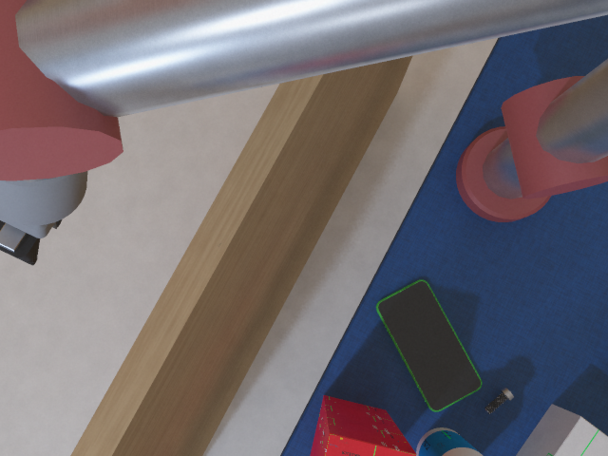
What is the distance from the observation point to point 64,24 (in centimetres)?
24.6

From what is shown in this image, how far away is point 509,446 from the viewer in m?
0.680

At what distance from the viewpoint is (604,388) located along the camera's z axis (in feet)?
2.253

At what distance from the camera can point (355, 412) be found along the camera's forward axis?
2.030 ft

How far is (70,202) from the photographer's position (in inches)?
15.80

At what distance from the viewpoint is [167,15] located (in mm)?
234

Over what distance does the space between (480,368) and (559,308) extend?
117 millimetres

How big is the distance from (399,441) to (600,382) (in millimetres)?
307

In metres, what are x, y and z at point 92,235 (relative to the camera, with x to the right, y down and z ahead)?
(-0.556, 0.019, 1.567)

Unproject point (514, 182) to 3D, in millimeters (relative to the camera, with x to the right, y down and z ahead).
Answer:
(219, -47, 617)

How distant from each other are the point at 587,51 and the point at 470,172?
229 mm

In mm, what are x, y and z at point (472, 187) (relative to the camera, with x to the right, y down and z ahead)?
(194, -46, 682)

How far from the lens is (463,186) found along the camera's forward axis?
0.691 metres

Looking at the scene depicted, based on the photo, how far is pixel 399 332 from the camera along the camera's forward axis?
27.11 inches

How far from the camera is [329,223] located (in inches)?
61.59
